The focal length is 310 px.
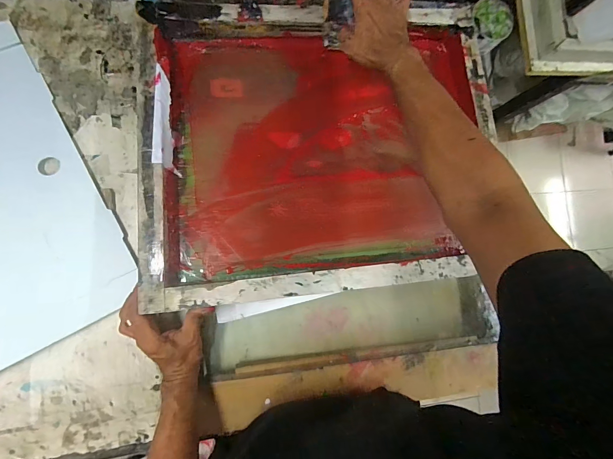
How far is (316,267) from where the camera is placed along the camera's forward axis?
47.0 cm

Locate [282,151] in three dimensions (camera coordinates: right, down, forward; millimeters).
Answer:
(-38, -125, 497)

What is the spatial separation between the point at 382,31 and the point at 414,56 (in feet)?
0.199

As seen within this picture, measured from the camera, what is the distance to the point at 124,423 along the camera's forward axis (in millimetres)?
459

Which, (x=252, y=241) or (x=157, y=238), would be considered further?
(x=252, y=241)

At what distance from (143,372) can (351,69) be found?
23.36 inches

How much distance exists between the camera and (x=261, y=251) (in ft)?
1.531

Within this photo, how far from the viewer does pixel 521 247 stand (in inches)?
10.27

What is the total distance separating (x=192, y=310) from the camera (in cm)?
42.4

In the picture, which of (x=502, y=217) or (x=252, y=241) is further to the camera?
(x=252, y=241)

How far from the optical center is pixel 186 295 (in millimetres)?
404

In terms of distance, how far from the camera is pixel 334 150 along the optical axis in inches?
20.20

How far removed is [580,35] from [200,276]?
2.802 ft

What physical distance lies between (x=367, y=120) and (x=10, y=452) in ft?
2.358

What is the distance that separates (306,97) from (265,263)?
0.284 m

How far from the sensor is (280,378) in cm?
50.3

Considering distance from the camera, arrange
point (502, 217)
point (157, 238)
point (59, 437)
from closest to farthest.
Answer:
point (502, 217) → point (157, 238) → point (59, 437)

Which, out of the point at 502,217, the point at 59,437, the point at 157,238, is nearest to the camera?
the point at 502,217

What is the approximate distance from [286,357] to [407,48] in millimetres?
508

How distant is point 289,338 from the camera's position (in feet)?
1.787

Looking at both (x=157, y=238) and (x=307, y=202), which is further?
(x=307, y=202)

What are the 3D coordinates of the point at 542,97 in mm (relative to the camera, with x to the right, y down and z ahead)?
(630, -355, 836)

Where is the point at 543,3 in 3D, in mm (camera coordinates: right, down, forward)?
(489, -467, 642)
